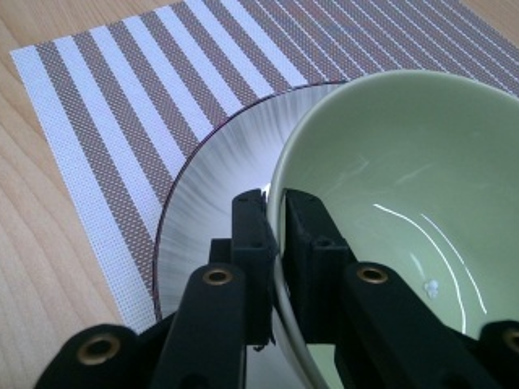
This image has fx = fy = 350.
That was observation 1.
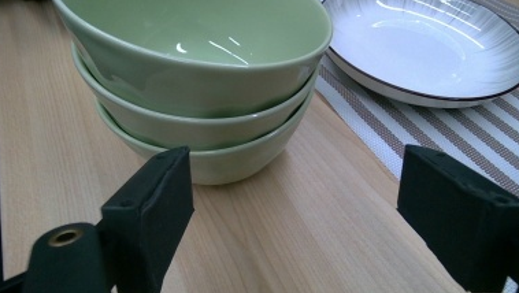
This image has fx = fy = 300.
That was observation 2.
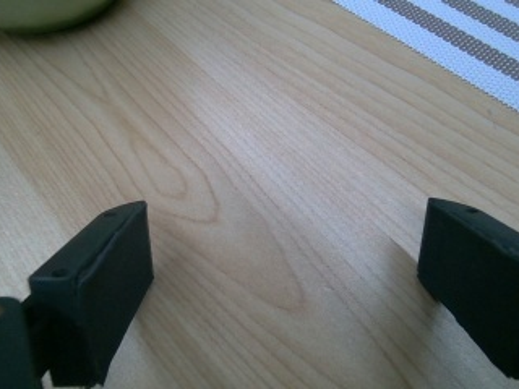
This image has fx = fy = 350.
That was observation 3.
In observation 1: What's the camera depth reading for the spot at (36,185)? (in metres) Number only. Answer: 0.172
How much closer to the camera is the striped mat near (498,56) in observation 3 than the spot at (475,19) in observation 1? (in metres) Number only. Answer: 0.119
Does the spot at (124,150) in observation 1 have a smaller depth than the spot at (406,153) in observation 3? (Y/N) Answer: N
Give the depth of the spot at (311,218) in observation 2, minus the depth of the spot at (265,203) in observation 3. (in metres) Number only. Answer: 0.072
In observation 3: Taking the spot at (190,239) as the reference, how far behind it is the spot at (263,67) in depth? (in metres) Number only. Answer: 0.037
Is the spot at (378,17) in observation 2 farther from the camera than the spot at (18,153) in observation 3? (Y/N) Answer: Y
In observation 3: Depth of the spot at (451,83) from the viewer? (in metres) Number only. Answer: 0.139
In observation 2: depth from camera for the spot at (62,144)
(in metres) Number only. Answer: 0.218
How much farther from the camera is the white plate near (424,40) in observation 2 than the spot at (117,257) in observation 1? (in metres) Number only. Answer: 0.135
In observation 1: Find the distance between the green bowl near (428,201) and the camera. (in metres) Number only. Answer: 0.164
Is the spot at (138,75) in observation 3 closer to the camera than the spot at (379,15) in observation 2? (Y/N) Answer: Y
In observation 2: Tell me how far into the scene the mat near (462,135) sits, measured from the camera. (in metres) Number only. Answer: 0.224
